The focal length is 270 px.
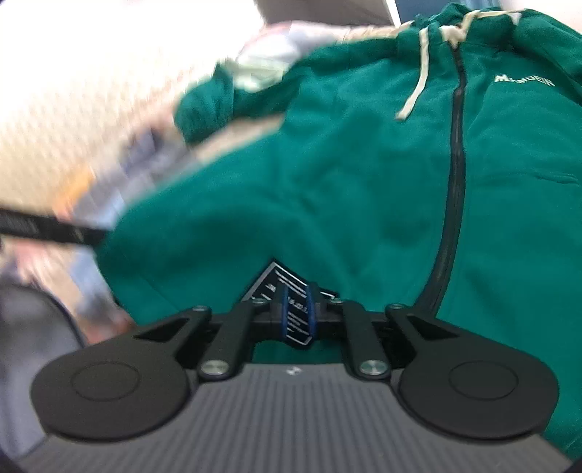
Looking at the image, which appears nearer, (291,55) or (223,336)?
(223,336)

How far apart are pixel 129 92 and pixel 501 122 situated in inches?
39.92

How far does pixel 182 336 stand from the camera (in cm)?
6.9

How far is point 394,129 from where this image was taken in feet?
0.915

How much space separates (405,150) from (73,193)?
0.957 m

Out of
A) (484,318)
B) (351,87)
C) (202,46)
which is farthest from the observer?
(202,46)

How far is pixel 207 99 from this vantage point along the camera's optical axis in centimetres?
49.8

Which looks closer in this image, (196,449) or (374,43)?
(196,449)

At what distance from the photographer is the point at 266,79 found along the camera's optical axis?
0.574 m

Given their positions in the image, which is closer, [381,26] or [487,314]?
[487,314]

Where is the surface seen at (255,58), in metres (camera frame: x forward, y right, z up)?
(0.578, -0.101, 0.436)

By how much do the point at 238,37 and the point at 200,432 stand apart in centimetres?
129.7

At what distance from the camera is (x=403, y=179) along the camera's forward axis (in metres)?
0.239

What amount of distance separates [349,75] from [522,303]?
439 millimetres

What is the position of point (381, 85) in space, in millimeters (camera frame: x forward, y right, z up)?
(385, 142, 240)

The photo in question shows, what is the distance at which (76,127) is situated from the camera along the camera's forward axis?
62.9 cm

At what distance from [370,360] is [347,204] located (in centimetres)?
19.9

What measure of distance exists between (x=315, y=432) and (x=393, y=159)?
0.848 feet

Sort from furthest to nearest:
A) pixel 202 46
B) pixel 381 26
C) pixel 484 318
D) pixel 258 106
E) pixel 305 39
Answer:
pixel 381 26
pixel 202 46
pixel 305 39
pixel 258 106
pixel 484 318

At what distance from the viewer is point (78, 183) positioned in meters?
0.687

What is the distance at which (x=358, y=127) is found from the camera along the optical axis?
0.292m

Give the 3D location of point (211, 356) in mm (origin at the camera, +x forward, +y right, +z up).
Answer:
(61, -21, -32)

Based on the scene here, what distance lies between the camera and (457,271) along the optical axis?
0.170 meters
